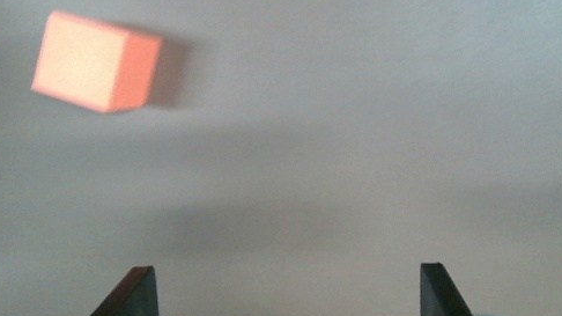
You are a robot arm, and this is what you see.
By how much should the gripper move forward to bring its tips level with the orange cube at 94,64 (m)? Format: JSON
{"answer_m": 0.172}
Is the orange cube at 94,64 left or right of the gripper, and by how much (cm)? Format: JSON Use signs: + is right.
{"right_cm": -15.2}
